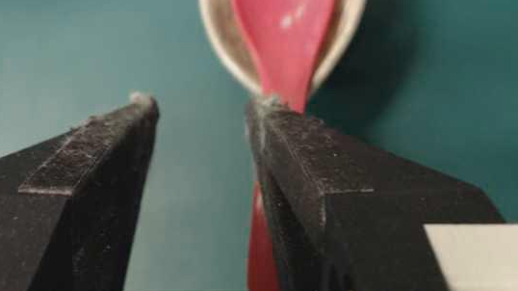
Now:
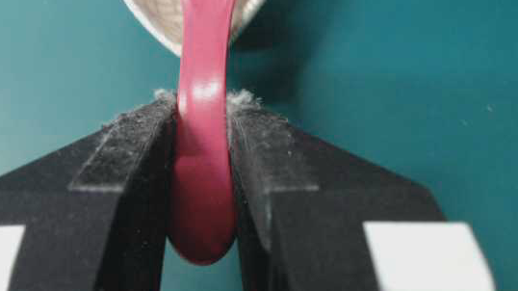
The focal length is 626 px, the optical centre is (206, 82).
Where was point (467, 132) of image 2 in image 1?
out of view
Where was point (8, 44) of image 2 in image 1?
[113, 93]
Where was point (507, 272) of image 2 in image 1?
out of view
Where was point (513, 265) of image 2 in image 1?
out of view
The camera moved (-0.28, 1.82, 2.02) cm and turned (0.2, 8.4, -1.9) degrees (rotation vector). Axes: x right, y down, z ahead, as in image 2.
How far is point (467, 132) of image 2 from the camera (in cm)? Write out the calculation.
In image 1: out of view, so can't triangulate
Depth by eye ≈ 18.9 cm
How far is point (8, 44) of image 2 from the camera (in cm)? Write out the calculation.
In image 1: (113, 93)
Lens distortion: small
With the camera's turn undone = (113, 93) rotated by (-0.2, -8.4, 1.9) degrees = (16, 91)
Disparity in y = 91 - 44 = 47 px
Pixels from centre = 91 - 82 = 9 px
Depth = (focal length × move down - pixels from centre × move ahead) / disparity = (626 × 1.82 - 9 × 2.02) / 47 = (1139.32 - 18.18) / 47 = 1121.14 / 47 = 23.9 cm
